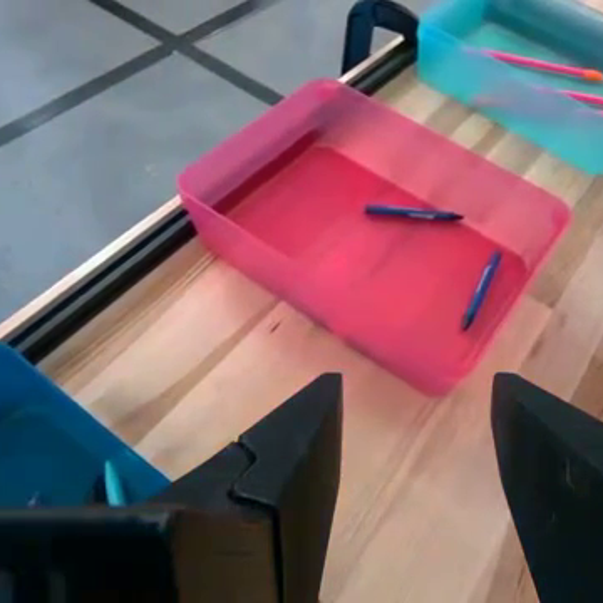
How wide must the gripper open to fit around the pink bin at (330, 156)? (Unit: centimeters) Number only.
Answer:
26.7
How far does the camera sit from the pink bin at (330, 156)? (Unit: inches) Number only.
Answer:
20.7
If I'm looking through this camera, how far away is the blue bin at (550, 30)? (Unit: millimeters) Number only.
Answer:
681
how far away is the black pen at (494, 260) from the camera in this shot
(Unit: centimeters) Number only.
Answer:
47.2
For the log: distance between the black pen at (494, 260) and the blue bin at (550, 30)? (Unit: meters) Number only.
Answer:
0.390
